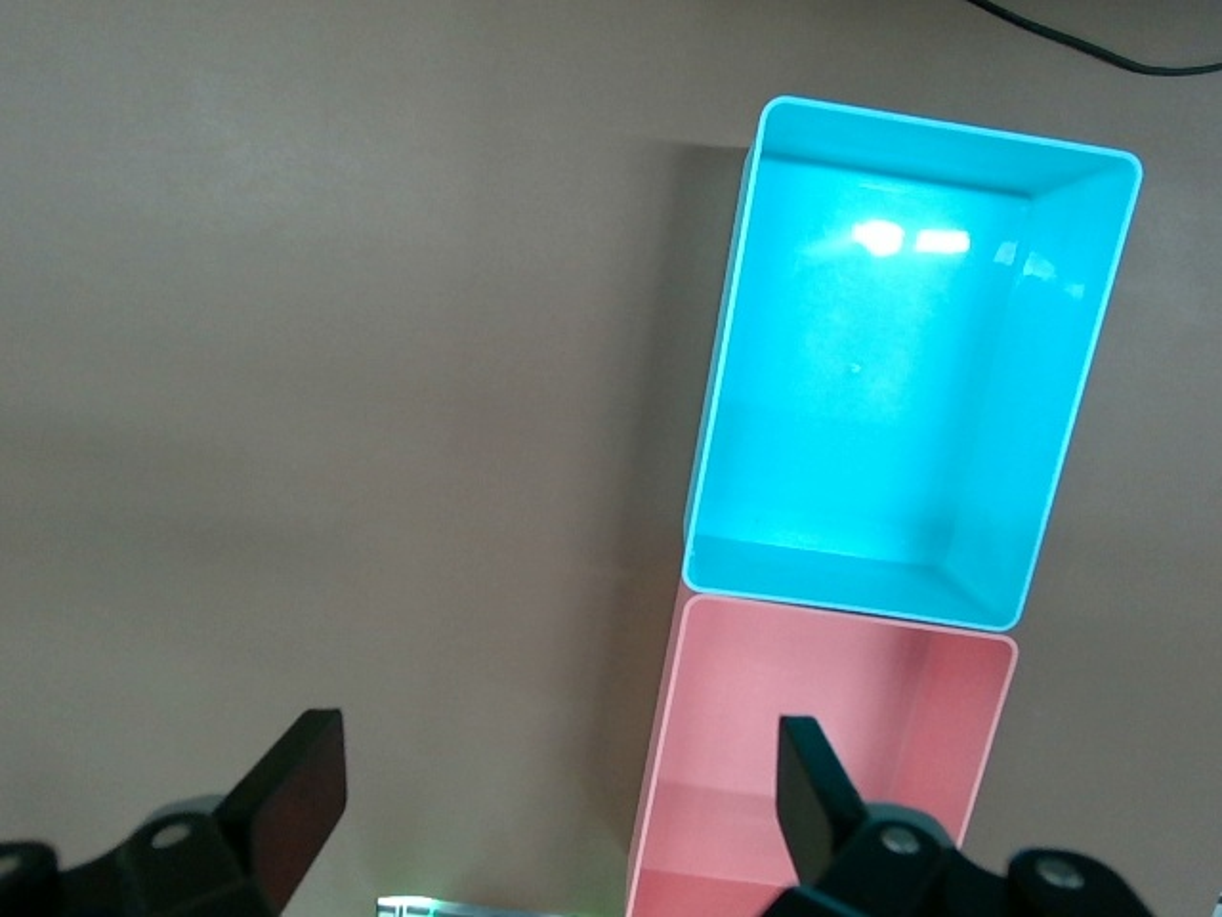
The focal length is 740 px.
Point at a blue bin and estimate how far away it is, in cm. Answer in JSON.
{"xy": [923, 266], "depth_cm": 56.2}
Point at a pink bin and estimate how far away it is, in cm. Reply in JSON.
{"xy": [905, 698], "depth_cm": 63.2}
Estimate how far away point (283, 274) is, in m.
0.559
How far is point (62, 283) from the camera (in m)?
0.559
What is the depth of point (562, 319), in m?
0.567
